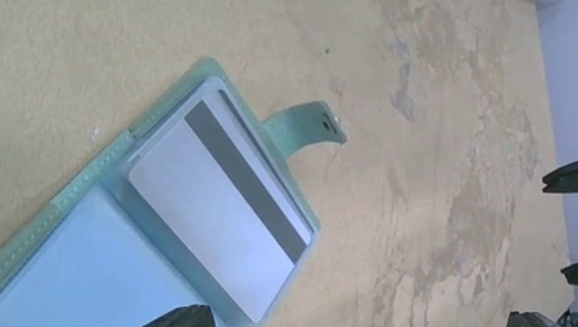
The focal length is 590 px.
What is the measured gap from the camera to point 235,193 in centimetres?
25.8

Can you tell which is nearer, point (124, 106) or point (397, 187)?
point (124, 106)

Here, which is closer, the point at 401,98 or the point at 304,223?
the point at 304,223

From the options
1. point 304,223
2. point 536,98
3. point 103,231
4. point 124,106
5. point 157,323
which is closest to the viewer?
point 157,323

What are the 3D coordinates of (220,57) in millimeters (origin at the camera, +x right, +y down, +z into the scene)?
(-30, -48, 285)

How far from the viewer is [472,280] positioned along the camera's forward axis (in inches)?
18.12

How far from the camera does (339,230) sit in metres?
0.334

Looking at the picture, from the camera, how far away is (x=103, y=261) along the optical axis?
21.3 cm

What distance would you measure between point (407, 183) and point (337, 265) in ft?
0.325

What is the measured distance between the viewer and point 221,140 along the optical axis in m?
0.256

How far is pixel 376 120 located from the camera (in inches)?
14.90

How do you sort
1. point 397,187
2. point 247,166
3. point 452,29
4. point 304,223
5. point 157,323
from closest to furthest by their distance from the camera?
point 157,323 < point 247,166 < point 304,223 < point 397,187 < point 452,29

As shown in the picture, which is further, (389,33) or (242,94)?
(389,33)

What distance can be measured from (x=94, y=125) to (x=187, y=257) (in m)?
0.059

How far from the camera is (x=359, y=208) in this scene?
1.152ft

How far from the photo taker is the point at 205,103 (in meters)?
0.252

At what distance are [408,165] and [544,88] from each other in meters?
0.353

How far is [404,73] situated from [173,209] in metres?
0.232

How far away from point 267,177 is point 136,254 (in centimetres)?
7.2

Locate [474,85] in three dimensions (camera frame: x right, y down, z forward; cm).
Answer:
(16.2, -6.8, 50.7)

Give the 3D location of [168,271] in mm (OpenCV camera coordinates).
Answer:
(-45, 42, 234)

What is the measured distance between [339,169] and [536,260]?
13.44 inches

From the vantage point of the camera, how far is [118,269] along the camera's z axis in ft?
0.712
